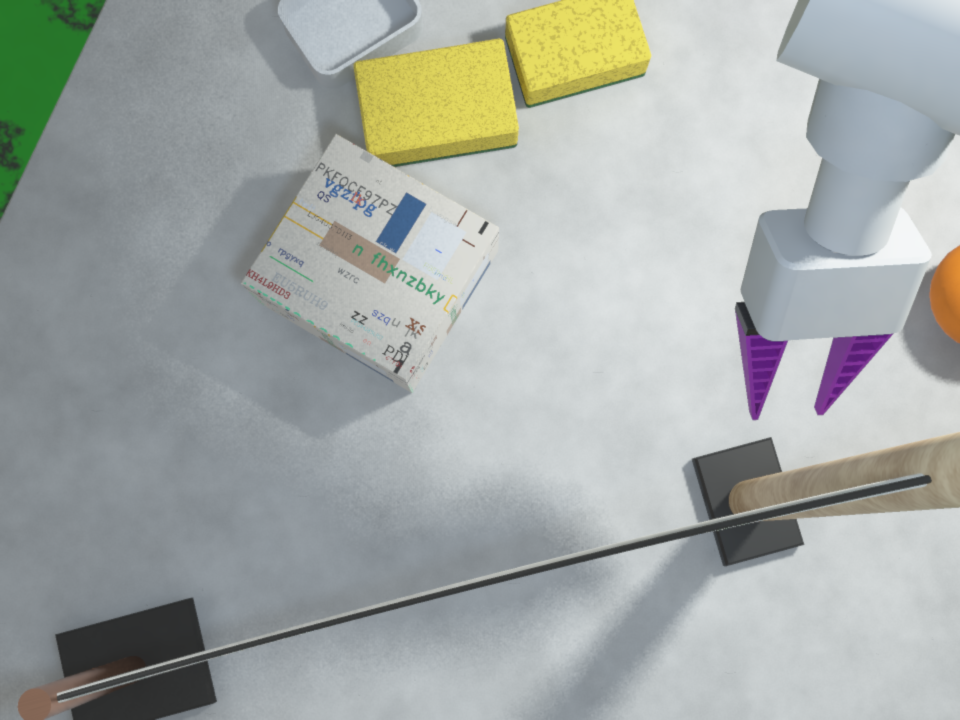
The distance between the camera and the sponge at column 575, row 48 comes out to 35.0 inches.
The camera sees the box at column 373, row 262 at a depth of 32.7 inches.
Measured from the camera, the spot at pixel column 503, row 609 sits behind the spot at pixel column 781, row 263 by 10.5 inches.
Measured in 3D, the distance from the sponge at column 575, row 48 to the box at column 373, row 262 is 8.9 inches.
